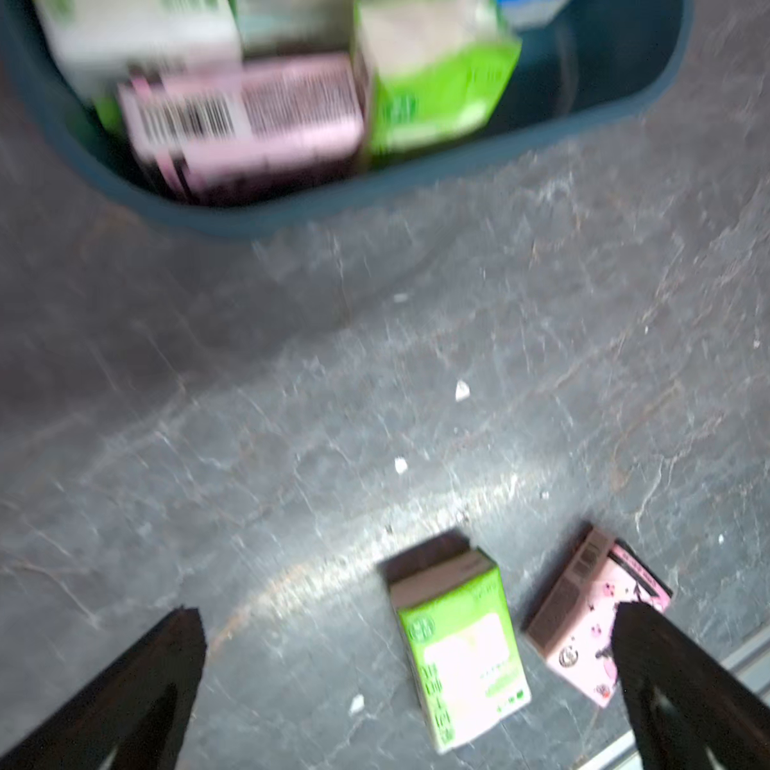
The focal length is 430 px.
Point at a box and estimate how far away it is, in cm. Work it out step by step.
Location: (450, 605)
Edges: (413, 664), (514, 635)
Span in the image = √((514 − 413)² + (664 − 635)²) = 105 px
Physical span ≈ 5.1 cm
Distance from the camera = focal length × physical span ÷ span in the image = 430 × 5.1 ÷ 105 = 20.9 cm
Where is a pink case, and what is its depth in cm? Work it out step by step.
Location: (237, 132)
Edges: (133, 146), (362, 113)
Span in the image = √((362 − 133)² + (146 − 113)²) = 231 px
Physical span ≈ 7.3 cm
Distance from the camera = focal length × physical span ÷ span in the image = 430 × 7.3 ÷ 231 = 13.6 cm
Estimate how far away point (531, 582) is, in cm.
24.8
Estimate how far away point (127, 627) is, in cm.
18.7
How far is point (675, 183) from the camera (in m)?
0.265
